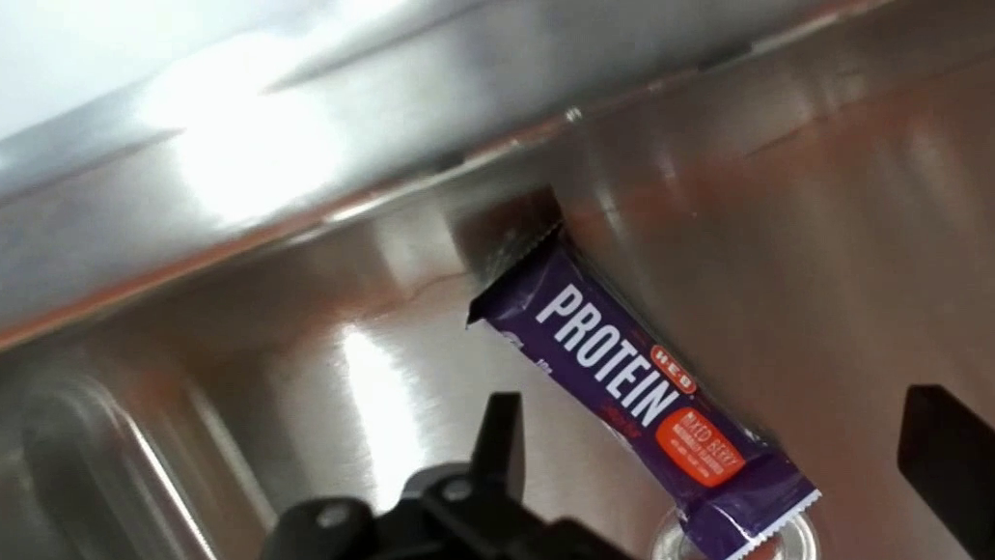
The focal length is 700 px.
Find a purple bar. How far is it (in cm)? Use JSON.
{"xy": [738, 487], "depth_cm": 26.0}
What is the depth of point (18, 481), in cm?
22.6
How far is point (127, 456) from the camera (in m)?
0.24
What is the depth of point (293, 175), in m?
0.14
